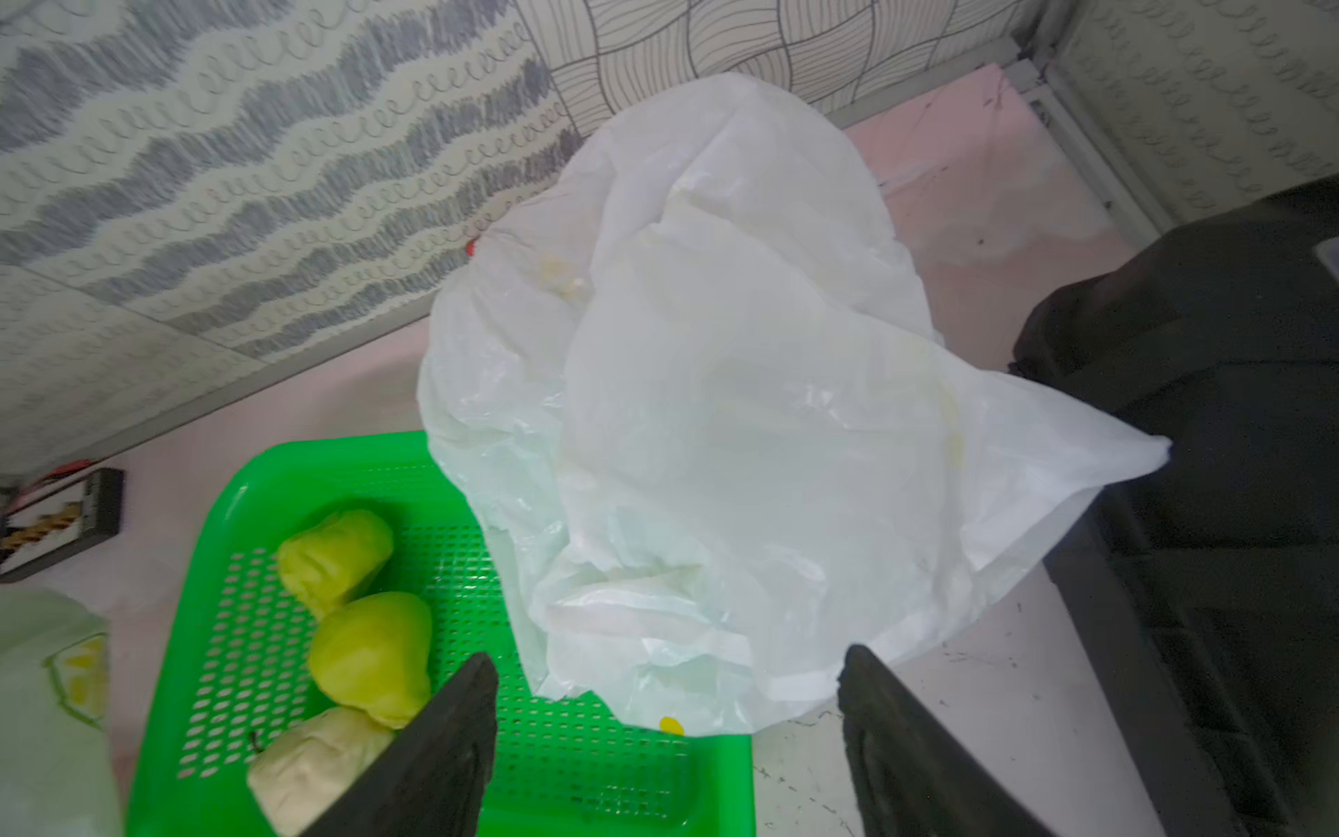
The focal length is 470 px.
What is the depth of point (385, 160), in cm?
35.0
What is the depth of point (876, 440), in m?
0.170
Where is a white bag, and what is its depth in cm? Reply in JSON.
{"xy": [725, 397], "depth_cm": 18.1}
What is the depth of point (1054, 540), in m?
0.183
